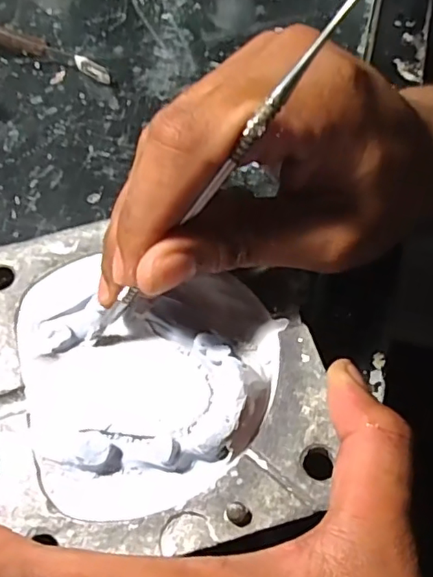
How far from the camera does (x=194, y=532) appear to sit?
160mm

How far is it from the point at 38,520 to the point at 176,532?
42 millimetres

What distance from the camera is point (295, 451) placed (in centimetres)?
16.9

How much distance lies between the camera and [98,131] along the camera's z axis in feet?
1.019

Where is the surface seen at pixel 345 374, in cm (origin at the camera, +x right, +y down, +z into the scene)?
(4.2, 2.9, 17.3)

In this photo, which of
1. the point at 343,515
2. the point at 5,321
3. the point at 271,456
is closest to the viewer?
the point at 343,515

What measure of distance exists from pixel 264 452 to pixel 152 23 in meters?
0.290

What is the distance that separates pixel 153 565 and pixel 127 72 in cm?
28.2

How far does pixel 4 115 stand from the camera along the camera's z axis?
0.326m

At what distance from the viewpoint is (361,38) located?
333 millimetres

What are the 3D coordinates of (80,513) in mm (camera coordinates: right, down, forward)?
(-41, 70, 165)

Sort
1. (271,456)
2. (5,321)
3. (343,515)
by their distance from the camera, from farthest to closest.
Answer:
(5,321), (271,456), (343,515)

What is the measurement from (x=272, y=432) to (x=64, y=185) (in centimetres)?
18.3

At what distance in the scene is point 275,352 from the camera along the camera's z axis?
18.7cm

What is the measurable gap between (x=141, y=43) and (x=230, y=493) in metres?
0.282

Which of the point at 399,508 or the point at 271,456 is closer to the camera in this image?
the point at 399,508

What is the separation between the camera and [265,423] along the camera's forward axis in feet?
0.572

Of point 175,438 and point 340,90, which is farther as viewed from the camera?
point 175,438

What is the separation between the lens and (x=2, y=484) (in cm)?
17.1

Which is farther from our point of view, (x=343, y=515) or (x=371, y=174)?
(x=371, y=174)

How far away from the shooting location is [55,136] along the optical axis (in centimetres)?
31.3

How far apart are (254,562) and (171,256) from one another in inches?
3.43

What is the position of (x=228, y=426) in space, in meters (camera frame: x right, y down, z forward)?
(0.004, 0.043, 0.165)
